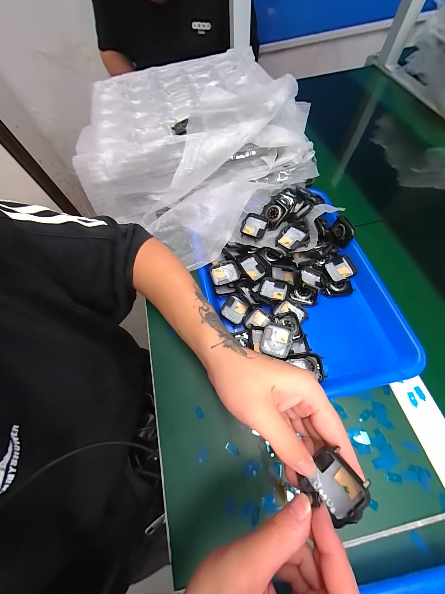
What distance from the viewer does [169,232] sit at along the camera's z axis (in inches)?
14.71

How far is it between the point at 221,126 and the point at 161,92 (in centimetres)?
16.4

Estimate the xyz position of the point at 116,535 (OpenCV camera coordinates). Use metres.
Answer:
(-0.140, 0.314, 0.292)

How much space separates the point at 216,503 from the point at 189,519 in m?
0.032

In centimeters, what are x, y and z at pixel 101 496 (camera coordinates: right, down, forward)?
(-16.3, 26.7, 29.7)

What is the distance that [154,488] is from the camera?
0.317m

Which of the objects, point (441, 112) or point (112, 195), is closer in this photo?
point (112, 195)

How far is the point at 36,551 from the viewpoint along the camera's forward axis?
22.4 centimetres

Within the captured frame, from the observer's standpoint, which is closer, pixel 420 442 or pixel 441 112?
pixel 420 442

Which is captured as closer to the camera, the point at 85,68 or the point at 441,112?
the point at 441,112

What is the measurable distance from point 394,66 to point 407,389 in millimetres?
823

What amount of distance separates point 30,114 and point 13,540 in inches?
58.44

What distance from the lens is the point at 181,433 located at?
0.931 feet

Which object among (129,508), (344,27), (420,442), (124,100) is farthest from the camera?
(344,27)

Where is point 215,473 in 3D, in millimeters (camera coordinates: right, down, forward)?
(-9, 211, 264)

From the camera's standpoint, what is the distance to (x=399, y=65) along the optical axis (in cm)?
59.1

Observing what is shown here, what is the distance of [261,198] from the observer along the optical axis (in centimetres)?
38.1

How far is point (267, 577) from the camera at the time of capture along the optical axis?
13.4cm

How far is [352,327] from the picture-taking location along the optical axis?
12.47 inches

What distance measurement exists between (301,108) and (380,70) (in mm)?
461

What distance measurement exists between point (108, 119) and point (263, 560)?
1.888 feet

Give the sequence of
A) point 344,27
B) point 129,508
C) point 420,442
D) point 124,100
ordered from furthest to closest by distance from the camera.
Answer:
1. point 344,27
2. point 124,100
3. point 129,508
4. point 420,442

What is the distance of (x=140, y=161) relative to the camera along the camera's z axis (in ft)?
1.053
